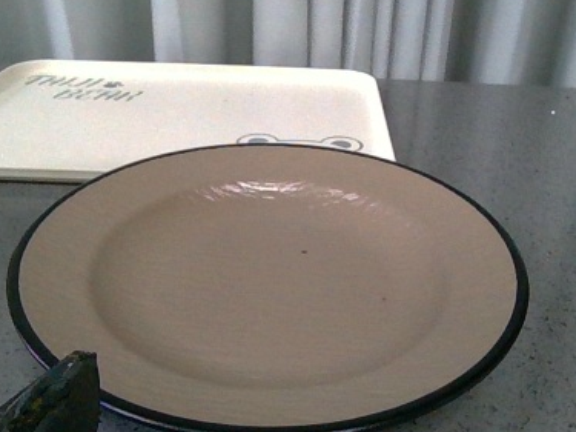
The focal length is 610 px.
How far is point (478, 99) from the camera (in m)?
0.63
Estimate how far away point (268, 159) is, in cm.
36.1
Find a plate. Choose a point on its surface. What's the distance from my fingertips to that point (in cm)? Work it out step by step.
Where the fingertips would meet: at (332, 371), depth ≈ 10.0 cm
Plate: at (258, 291), depth ≈ 30.0 cm
Forward = object depth - fingertip depth = 30.0 - 10.0 = 20.0 cm
Right of the fingertips ≈ -2.1 cm
Down from the fingertips ≈ 0.6 cm
Distance = √(forward² + right² + down²) = √(20.0² + (-2.1)² + 0.6²) = 20.1 cm
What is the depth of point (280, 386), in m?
0.25
